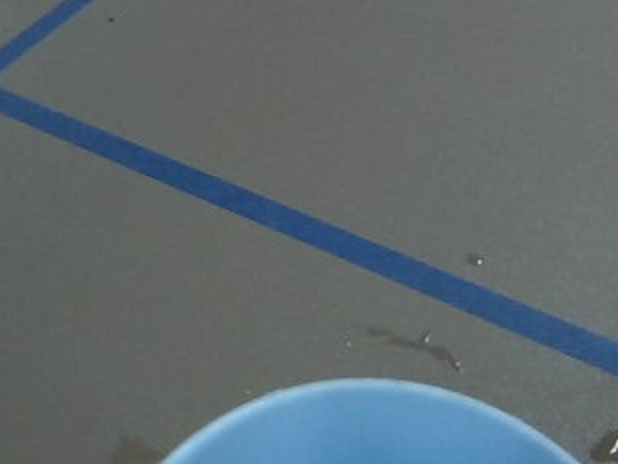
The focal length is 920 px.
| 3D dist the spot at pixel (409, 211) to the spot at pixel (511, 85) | 2.8 inches |
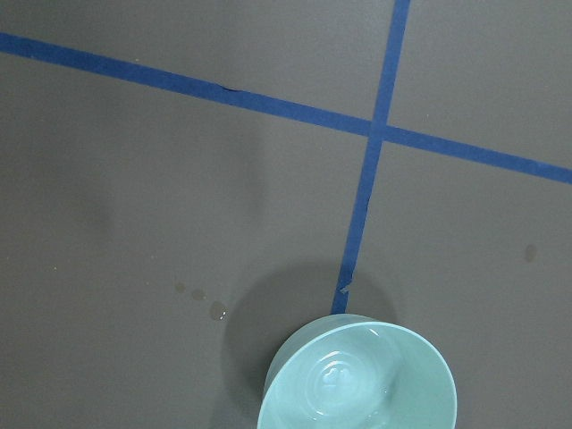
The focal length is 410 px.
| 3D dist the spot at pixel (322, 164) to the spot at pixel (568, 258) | 7.8 inches |
